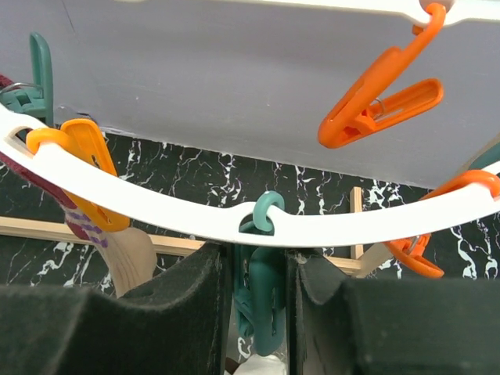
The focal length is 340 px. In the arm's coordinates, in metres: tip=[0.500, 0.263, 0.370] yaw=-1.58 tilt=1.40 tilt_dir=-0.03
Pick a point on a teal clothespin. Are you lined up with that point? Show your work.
Teal clothespin: at (259, 261)
Going straight down, the gripper lands at: (246, 336)
Gap right in the image ≈ -0.002 m
Gap up in the image ≈ -0.022 m, after correcting for the viewing angle (in raw pixels, the point is above the landing spot)
Image right, in the arm's axes = (cos(yaw), sin(yaw)) = (cos(-1.58), sin(-1.58)) = (-0.009, -1.000)
Image up, in the arm's axes = (-sin(yaw), cos(yaw)) = (1.000, -0.009)
Move = gap right * image right + gap up * image up = -0.002 * (-0.009, -1.000) + (-0.022) * (1.000, -0.009) = (-0.022, 0.002) m
New position = tip + move = (0.500, 0.263) + (-0.022, 0.002) = (0.478, 0.265) m
Length of the move = sqrt((-0.022)^2 + 0.002^2) = 0.022 m
Lined up (within 0.02 m)? 0.022 >= 0.02, so no
